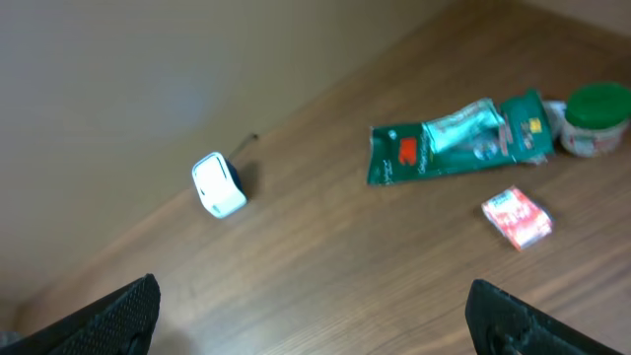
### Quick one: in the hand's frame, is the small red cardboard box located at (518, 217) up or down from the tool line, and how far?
0.159 m down.

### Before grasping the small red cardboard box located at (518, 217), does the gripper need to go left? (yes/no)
no

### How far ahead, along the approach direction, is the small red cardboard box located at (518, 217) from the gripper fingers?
0.299 m forward.

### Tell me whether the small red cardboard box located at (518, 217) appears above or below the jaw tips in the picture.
Above.

